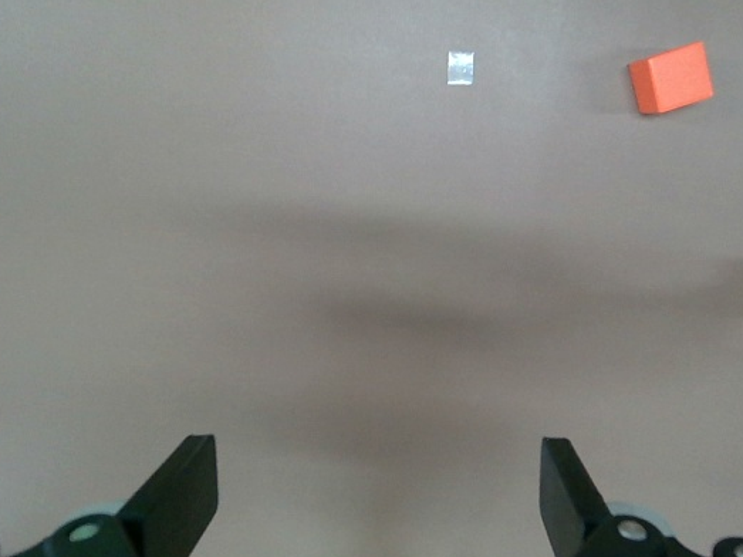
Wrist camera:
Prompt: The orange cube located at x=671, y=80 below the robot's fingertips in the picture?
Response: no

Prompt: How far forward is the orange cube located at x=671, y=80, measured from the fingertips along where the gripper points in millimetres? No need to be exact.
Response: 337

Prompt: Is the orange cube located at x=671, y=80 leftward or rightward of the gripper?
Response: right

